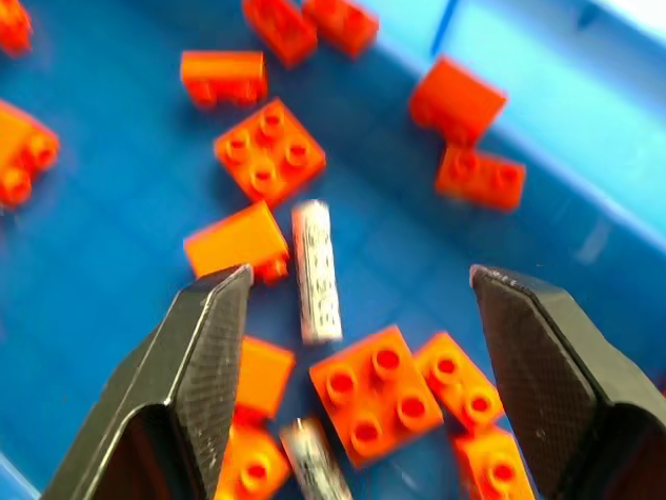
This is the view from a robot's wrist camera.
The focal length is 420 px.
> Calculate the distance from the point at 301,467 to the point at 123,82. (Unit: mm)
167mm.
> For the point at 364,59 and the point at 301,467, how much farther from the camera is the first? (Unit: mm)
49mm.
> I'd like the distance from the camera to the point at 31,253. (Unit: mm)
155mm.
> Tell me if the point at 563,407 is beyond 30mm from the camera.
Yep.
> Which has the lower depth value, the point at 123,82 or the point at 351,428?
The point at 351,428.
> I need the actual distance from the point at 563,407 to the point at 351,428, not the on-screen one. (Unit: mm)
74mm.
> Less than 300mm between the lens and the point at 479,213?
Yep.
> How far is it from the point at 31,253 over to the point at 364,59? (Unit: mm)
154mm.
